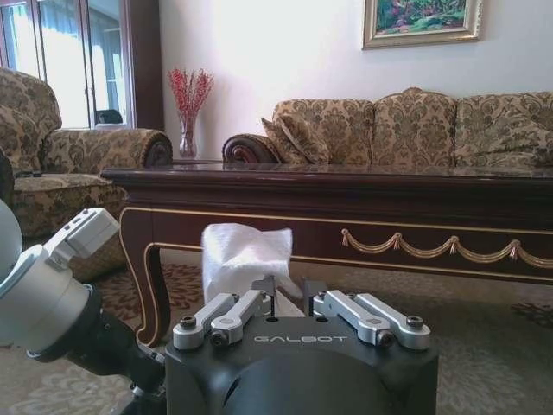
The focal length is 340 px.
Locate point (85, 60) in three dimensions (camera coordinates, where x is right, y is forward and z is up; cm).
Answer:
(-159.5, 286.3, 127.8)

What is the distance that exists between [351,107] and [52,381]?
226.3cm

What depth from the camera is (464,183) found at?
639 mm

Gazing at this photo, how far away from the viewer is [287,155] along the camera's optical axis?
2087 mm

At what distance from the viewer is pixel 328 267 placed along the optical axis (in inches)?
66.52

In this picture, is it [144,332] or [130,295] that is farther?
[130,295]

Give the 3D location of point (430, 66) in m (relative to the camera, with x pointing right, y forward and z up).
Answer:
(1.178, 2.495, 1.068)

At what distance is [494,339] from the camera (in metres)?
1.02

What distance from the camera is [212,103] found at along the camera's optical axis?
9.958ft

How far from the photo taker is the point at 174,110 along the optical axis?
3174 mm

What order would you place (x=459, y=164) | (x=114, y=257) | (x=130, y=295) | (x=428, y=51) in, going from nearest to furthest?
(x=130, y=295)
(x=114, y=257)
(x=459, y=164)
(x=428, y=51)

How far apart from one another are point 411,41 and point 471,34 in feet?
1.29

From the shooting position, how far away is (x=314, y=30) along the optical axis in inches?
106.17

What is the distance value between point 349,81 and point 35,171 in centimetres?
221.2

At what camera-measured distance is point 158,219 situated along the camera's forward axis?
2.931ft

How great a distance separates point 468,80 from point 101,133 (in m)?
2.47

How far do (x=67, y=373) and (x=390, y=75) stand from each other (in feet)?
8.76

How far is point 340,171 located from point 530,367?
74.3cm

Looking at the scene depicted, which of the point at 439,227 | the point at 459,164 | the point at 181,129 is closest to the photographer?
the point at 439,227

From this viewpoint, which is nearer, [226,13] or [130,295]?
[130,295]

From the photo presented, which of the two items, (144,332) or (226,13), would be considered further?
(226,13)

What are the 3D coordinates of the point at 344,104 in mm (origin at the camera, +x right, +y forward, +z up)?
(522, 2446, 765)

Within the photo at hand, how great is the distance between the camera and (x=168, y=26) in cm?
305.2
